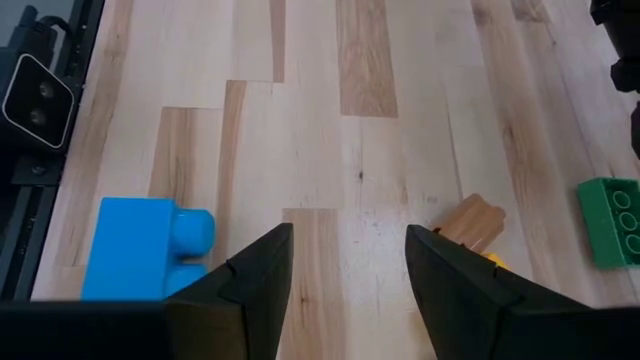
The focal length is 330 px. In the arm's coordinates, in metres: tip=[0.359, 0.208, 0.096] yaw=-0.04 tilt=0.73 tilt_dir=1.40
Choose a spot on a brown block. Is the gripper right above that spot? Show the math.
Brown block: pixel (472, 226)
Going straight down, the gripper lands at: (317, 269)
Gap right in the image ≈ 0.095 m
Gap up in the image ≈ 0.024 m
Image right, in the arm's axes = (cos(yaw), sin(yaw)) = (cos(-0.04), sin(-0.04)) = (0.999, -0.040)
Image up, in the arm's axes = (-sin(yaw), cos(yaw)) = (0.040, 0.999)
Move = gap right × image right + gap up × image up = 0.095 × (0.999, -0.040) + 0.024 × (0.040, 0.999) = (0.096, 0.020) m
Goal = tip + move = (0.359, 0.208) + (0.096, 0.020) = (0.455, 0.228) m
Length of the move = √(0.096² + 0.020²) = 0.098 m
Lined up (within 0.02 m)? 0.098 ≥ 0.02, so no
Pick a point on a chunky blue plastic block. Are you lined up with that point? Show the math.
Chunky blue plastic block: pixel (152, 233)
Going straight down, the gripper lands at: (317, 269)
Gap right in the image ≈ -0.093 m
Gap up in the image ≈ 0.013 m
Image right, in the arm's axes = (cos(yaw), sin(yaw)) = (cos(-0.04), sin(-0.04)) = (0.999, -0.040)
Image up, in the arm's axes = (-sin(yaw), cos(yaw)) = (0.040, 0.999)
Move = gap right × image right + gap up × image up = -0.093 × (0.999, -0.040) + 0.013 × (0.040, 0.999) = (-0.092, 0.017) m
Goal = tip + move = (0.359, 0.208) + (-0.092, 0.017) = (0.267, 0.225) m
Length of the move = √((-0.092)² + 0.017²) = 0.094 m
Lined up (within 0.02 m)? 0.094 ≥ 0.02, so no
